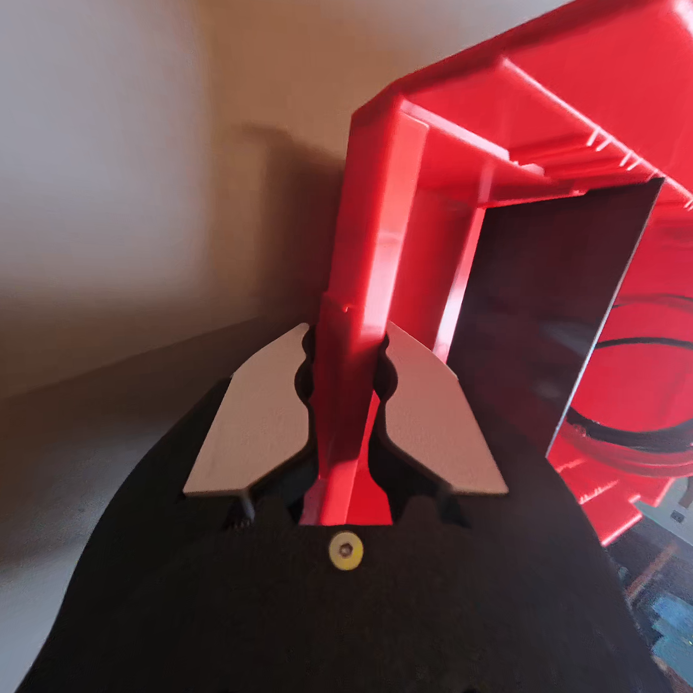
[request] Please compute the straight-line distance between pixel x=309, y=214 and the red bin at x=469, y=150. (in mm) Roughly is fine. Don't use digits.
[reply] sixty-eight millimetres
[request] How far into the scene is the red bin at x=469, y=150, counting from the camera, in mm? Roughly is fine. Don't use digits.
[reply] ninety-seven millimetres
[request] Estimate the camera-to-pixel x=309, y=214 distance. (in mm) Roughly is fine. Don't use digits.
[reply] one hundred thirty-two millimetres
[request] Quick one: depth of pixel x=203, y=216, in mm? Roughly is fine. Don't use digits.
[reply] one hundred fourteen millimetres
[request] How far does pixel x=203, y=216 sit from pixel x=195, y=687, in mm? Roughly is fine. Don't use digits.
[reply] one hundred twenty-seven millimetres
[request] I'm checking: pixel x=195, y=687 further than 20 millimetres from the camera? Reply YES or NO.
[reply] YES
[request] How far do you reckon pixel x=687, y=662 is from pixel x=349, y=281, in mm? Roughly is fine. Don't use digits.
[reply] five thousand four hundred fifty-eight millimetres
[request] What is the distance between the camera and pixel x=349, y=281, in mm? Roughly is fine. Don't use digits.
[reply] one hundred two millimetres
